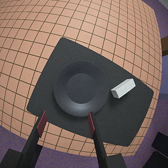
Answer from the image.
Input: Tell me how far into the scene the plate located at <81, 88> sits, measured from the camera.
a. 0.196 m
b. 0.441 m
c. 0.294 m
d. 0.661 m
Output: c
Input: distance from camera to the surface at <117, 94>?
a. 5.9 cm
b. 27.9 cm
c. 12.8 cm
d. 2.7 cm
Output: b
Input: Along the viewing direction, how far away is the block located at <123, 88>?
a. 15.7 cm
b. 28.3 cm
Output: b
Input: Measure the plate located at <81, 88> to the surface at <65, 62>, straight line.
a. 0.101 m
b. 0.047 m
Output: a
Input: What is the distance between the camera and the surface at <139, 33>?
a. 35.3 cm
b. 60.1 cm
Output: a
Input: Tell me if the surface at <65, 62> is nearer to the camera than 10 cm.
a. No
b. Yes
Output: a
